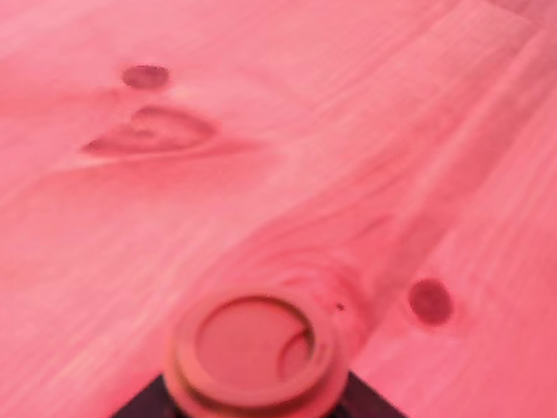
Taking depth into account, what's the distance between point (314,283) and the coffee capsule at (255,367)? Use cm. 6.1 cm
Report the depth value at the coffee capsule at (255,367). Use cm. 9.8 cm
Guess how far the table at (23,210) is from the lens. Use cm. 15.7 cm
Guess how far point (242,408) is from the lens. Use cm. 9.1 cm
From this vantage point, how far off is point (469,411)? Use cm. 14.2 cm
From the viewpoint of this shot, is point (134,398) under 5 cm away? no
